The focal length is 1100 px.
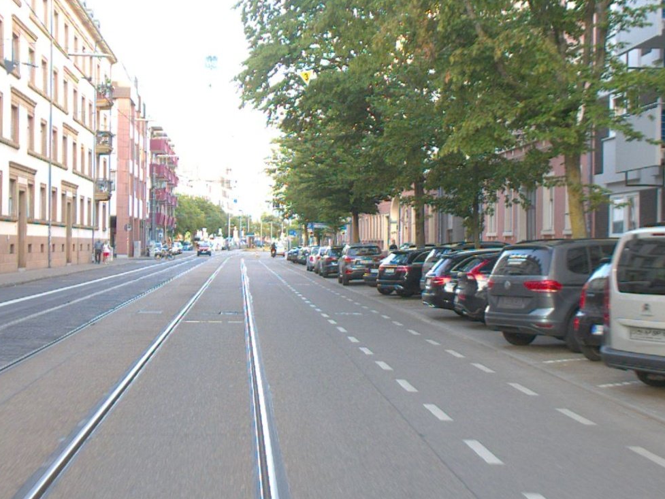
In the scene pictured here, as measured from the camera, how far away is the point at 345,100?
35.9 meters

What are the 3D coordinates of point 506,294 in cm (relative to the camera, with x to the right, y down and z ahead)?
(269, 67, 1730)

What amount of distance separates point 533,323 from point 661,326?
194 inches

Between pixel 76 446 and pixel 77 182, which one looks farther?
pixel 77 182

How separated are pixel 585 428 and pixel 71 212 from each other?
196 ft

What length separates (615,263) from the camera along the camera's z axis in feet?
41.3

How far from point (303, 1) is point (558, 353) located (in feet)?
74.1

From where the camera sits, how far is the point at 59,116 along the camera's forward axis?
2424 inches

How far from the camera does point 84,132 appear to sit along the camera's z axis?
71336mm

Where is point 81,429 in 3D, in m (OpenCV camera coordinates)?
(-2.00, 1.36, 8.68)

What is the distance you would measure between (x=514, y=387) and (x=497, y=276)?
17.9 ft

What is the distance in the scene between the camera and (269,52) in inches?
1374

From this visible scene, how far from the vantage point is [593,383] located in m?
12.8

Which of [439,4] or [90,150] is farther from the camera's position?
[90,150]

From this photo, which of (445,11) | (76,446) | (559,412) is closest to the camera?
(76,446)

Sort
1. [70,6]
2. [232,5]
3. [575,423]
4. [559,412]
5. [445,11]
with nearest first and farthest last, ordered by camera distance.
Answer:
[575,423] < [559,412] < [445,11] < [232,5] < [70,6]

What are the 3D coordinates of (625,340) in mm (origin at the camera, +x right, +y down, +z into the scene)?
(3242, 964, 12443)

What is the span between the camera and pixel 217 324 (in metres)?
20.0

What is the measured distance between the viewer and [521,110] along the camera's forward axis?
20.1m

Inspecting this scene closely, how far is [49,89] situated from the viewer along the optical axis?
58.0m

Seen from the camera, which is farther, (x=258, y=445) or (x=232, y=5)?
(x=232, y=5)

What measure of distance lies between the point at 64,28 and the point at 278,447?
191 feet

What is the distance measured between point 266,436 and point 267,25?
3228 cm
